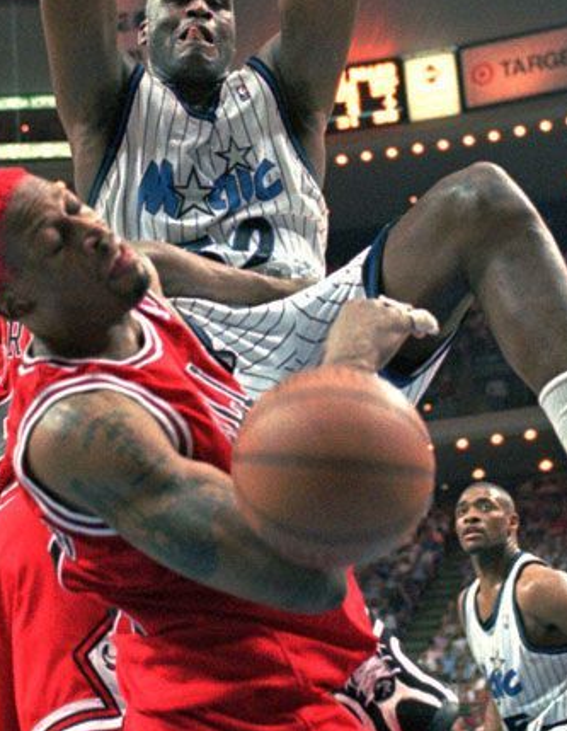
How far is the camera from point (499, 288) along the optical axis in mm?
3953

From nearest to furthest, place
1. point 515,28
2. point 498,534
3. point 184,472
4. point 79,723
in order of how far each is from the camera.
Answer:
1. point 184,472
2. point 79,723
3. point 498,534
4. point 515,28

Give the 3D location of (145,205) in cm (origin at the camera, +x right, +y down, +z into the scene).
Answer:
(-35, -41, 459)

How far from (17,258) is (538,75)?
2406cm

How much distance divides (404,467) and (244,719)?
63 cm

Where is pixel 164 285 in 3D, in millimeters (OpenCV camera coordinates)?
(-279, -188, 4227)

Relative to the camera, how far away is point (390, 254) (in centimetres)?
411

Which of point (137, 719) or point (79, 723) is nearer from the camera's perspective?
point (137, 719)

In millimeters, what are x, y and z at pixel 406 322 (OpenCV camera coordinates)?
(223, -77, 3281)

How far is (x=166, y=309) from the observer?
3677mm

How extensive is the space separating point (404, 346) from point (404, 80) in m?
23.6

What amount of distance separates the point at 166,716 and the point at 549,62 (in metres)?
24.1

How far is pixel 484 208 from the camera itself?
13.1ft

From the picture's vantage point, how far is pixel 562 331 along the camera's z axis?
12.8 ft

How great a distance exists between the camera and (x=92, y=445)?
122 inches

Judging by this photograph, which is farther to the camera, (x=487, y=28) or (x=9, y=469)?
(x=487, y=28)

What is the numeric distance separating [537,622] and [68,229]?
3.83 meters

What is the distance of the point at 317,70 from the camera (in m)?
4.81

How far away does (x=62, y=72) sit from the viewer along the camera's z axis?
183 inches

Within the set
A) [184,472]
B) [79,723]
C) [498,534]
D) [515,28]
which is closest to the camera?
[184,472]

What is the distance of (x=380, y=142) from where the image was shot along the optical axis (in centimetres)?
2692

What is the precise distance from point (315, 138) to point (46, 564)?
135cm

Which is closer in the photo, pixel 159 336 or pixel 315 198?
pixel 159 336
